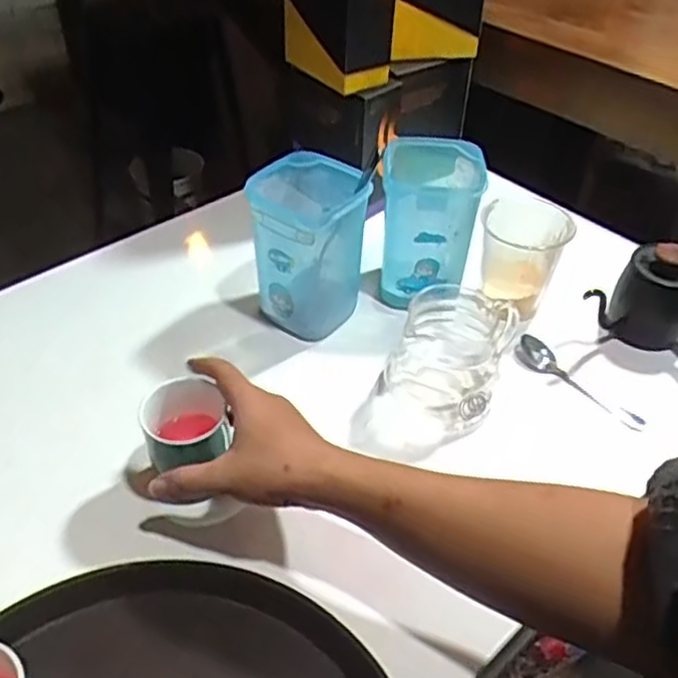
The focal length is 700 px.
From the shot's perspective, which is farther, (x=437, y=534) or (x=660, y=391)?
(x=660, y=391)

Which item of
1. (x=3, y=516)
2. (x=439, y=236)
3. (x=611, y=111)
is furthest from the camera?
(x=611, y=111)

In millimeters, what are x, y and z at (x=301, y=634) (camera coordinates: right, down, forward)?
(-26, 200, 476)

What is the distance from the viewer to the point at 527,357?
68.0cm

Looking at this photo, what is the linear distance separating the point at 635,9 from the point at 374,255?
1.546ft

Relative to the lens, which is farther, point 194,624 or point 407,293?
point 407,293

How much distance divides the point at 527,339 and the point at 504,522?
0.985 feet

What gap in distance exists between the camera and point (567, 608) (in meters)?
0.389

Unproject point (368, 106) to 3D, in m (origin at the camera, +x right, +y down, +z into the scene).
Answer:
(0.032, -0.250, 0.756)

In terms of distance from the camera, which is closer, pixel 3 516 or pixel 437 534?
pixel 437 534

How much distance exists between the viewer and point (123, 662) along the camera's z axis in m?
0.460

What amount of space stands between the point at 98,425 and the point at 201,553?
18.6 cm

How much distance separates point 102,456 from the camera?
0.617 meters

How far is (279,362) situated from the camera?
2.273 feet

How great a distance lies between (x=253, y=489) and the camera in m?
0.468

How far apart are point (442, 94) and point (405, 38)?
7.5 centimetres

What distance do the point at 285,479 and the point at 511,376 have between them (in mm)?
318

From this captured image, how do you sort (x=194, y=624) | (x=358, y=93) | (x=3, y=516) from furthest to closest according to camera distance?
(x=358, y=93) → (x=3, y=516) → (x=194, y=624)

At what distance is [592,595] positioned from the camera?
1.248ft

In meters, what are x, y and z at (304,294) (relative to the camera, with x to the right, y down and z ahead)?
(-0.034, -0.043, 0.681)

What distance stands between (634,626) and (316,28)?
2.024ft

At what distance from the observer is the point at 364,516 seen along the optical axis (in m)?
0.446

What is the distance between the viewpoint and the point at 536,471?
709 millimetres
